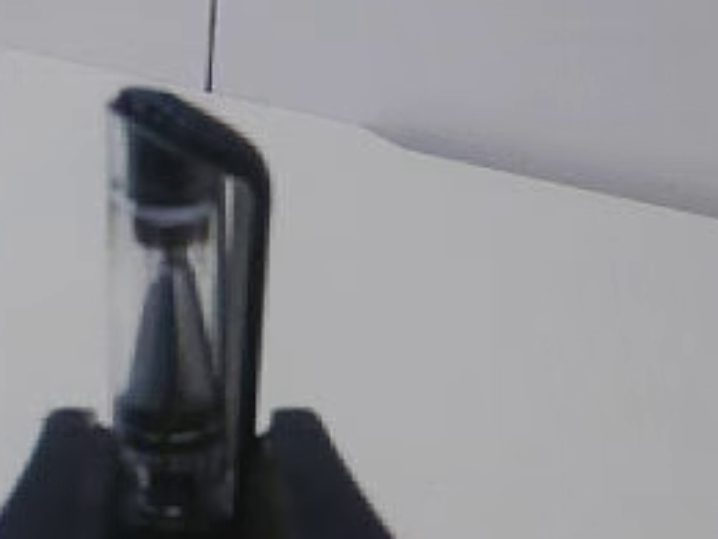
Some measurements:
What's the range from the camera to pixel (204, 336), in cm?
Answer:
10.3
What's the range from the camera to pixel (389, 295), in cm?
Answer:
74.6
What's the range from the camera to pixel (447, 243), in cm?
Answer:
80.9
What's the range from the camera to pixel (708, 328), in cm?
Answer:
74.6
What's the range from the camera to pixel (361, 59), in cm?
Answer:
93.4
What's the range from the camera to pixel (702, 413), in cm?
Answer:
67.3
